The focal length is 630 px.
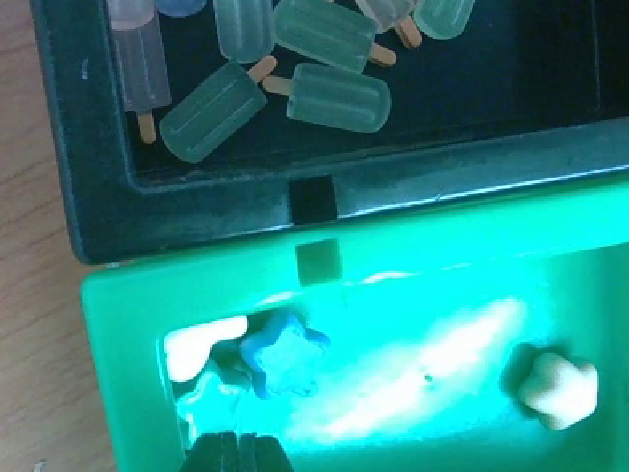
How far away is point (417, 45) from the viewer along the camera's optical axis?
17.7 centimetres

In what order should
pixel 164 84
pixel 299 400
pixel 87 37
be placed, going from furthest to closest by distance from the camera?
pixel 299 400 → pixel 164 84 → pixel 87 37

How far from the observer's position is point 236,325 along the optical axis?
159 mm

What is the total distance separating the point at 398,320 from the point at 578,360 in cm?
5.9

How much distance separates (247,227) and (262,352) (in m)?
0.074

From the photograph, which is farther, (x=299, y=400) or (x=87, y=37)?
(x=299, y=400)

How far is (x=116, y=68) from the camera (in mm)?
82

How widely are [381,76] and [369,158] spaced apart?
8.6cm

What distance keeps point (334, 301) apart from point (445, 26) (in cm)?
8.1

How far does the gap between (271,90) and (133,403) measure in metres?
0.097

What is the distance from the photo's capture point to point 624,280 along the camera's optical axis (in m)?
0.202

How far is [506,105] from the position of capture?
7.41 inches

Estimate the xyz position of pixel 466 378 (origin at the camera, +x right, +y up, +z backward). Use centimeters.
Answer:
(4.5, -4.3, -19.4)

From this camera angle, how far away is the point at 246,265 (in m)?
0.090

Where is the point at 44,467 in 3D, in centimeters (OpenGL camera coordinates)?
(-7.2, -6.2, -15.8)

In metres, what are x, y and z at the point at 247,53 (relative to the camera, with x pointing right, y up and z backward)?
(-0.017, 0.046, -0.159)

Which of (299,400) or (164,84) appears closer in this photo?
(164,84)

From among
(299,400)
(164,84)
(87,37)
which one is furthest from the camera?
(299,400)

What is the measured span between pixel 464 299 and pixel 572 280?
3.7 cm

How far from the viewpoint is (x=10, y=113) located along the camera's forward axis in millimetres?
147

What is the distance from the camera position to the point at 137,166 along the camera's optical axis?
0.154m

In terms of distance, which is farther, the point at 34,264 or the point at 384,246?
the point at 34,264

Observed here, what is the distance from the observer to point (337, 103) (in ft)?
0.553
